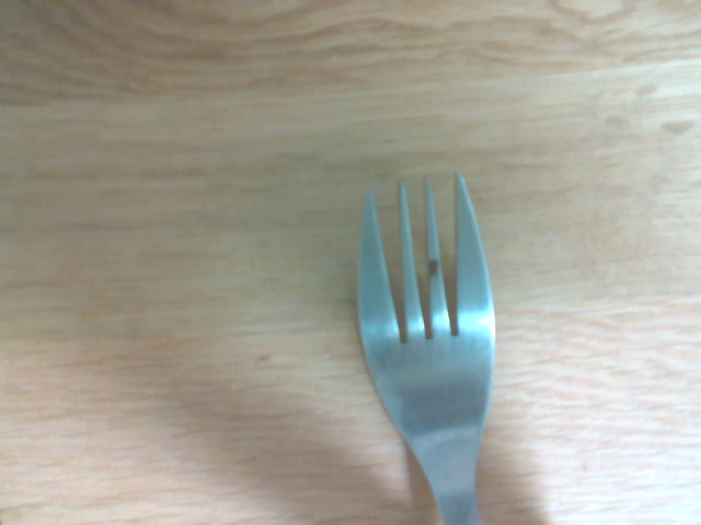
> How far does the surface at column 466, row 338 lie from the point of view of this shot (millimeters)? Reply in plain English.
That's 138 mm.
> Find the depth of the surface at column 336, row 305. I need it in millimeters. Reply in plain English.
143 mm from the camera.
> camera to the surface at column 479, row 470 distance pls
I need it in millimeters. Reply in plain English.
Maybe 145 mm.
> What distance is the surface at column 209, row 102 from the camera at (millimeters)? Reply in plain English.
Estimated at 142 mm.
